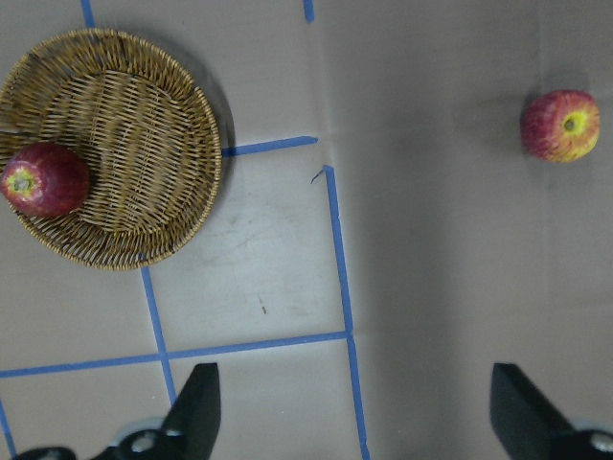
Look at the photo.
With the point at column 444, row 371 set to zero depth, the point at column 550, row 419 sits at -43.8 cm.
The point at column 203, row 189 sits 49.2 cm from the camera.
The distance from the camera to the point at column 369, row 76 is 48.2 cm.
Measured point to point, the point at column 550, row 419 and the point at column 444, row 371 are 46.8 cm apart.
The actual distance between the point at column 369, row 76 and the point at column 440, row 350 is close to 33.4 cm.
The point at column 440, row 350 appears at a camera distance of 54.4 cm.
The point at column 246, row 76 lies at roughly 48.7 cm from the camera.
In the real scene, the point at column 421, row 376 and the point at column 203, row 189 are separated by 34.8 cm, point to point.
